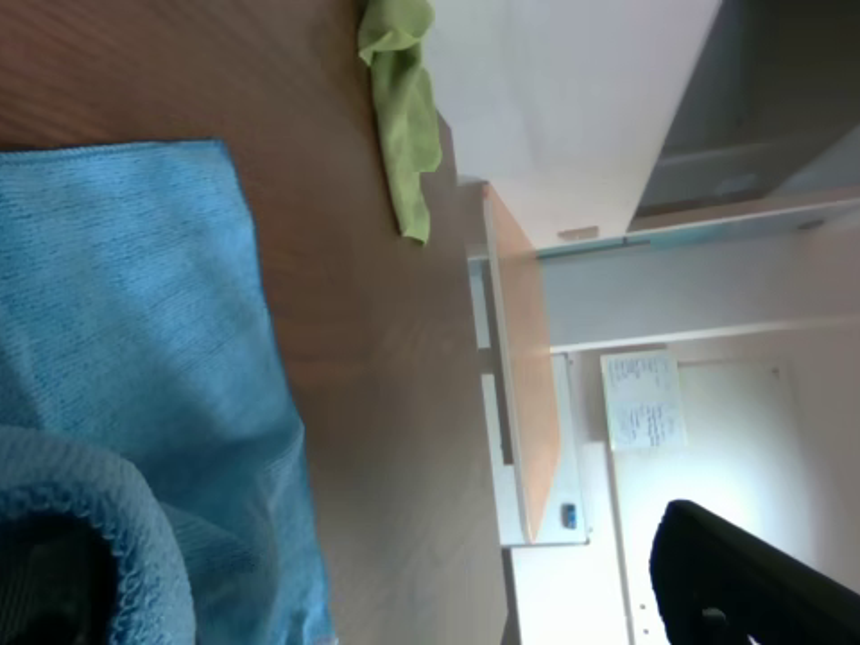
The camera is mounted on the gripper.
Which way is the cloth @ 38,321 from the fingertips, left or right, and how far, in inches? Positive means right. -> -4
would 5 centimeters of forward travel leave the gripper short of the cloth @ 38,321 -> yes
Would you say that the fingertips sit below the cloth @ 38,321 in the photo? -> yes
